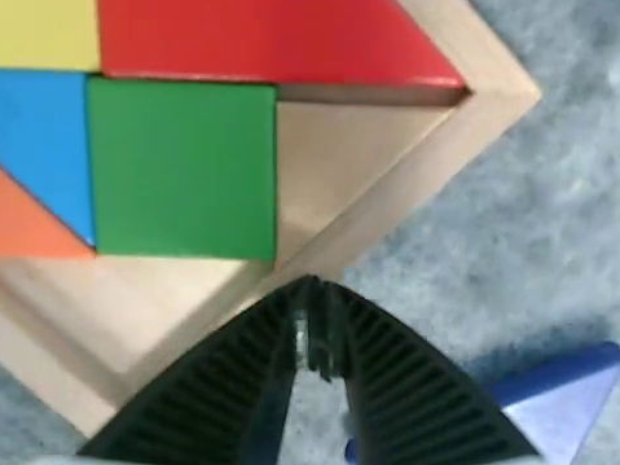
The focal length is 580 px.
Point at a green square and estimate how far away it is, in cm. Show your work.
Position in the image: (181, 152)
Endpoints: (92, 165), (275, 171)
Size in pixels = √((275 - 92)² + (171 - 165)²) = 183 px
Real size ≈ 3.5 cm
Distance = focal length · real size / size in pixels = 580 · 3.5 / 183 = 11.1 cm
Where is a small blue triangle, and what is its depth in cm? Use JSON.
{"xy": [555, 402], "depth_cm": 13.0}
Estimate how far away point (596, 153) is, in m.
0.123
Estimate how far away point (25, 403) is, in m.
0.135
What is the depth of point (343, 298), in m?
0.114
